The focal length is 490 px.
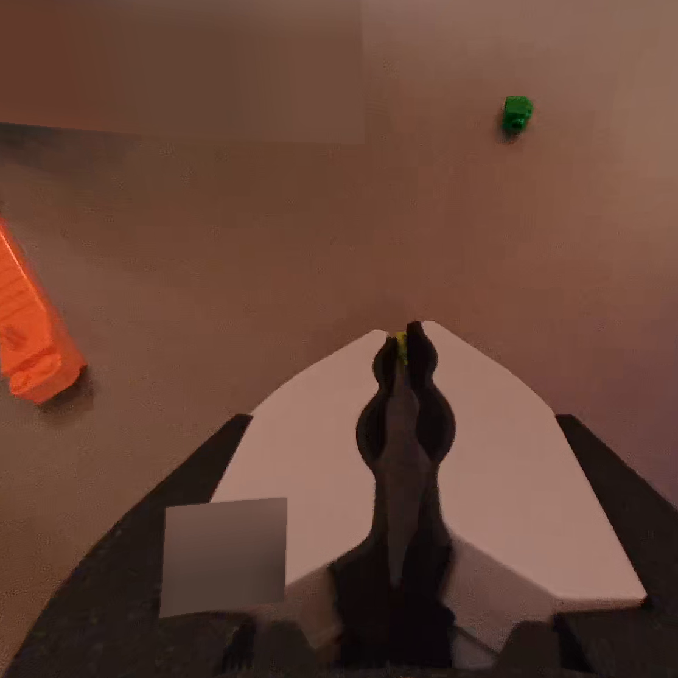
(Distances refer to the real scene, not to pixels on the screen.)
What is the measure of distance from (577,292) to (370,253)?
0.064 meters

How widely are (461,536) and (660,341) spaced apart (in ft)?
0.345

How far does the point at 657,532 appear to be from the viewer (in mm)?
64

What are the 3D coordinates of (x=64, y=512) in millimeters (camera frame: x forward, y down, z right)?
(152, 51, -76)

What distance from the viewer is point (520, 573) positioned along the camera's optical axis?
0.200 ft

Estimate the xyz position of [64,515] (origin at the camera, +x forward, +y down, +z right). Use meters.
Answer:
(0.152, 0.052, -0.077)

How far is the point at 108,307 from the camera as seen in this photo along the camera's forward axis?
0.165m

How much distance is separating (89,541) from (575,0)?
22.7 cm

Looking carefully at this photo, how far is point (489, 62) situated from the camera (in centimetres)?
16.1

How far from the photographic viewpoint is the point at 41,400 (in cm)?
15.3

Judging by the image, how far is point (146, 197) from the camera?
17.1 centimetres

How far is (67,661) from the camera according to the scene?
60 mm

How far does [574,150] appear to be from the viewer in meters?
0.150

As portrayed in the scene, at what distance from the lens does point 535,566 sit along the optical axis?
6.2 cm

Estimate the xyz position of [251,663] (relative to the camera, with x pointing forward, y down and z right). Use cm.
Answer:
(6.0, 4.0, -1.0)
